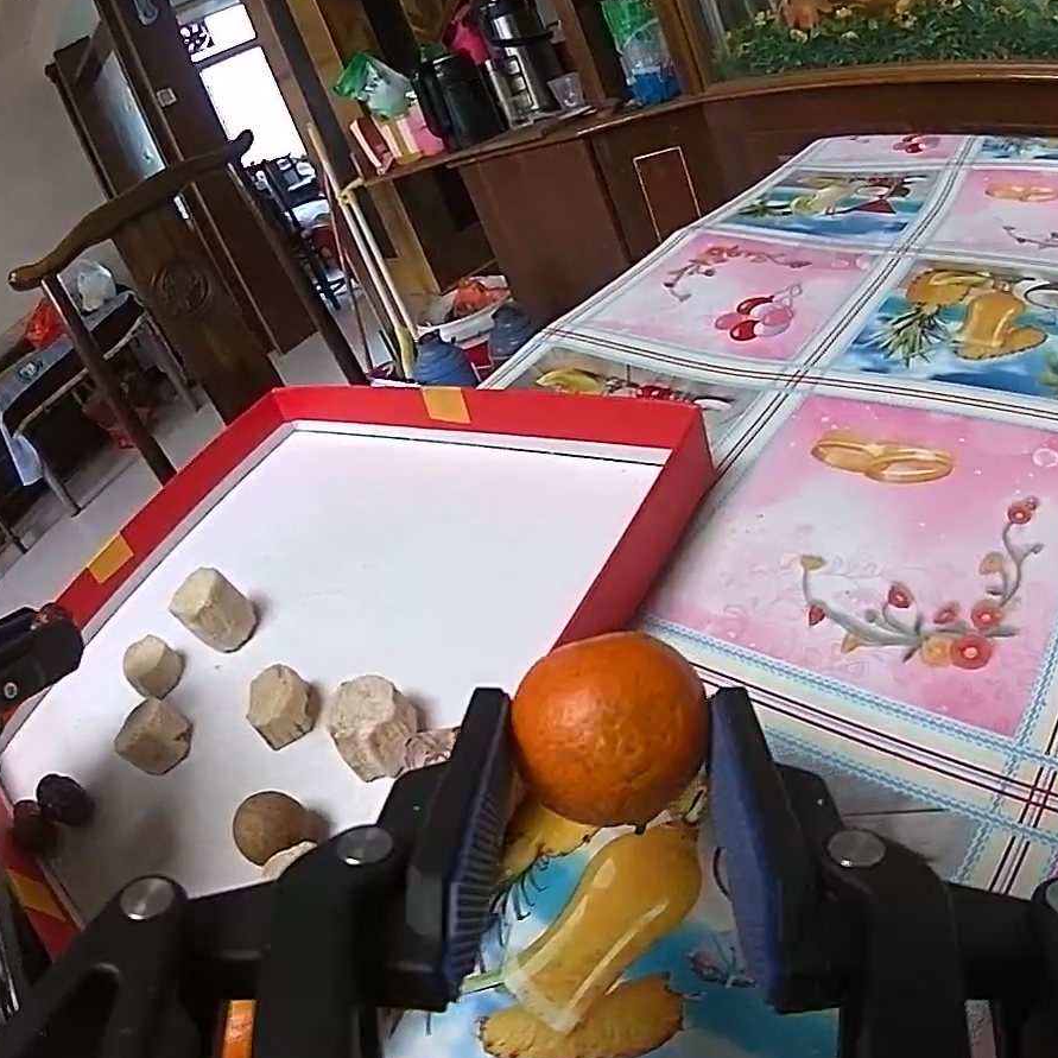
### I need the width of the orange near (609,711). Report lengths in mm.
30 mm

### What's nearer the camera in this picture, the orange near (609,711) or the brown ball near (272,819)?
the orange

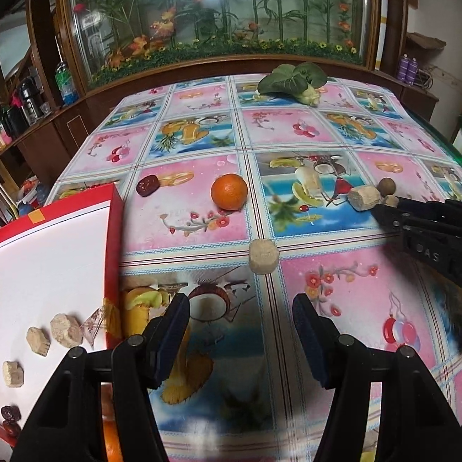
### I need the width of the rough beige chunk near (264,252). Report lengths in mm.
23 mm

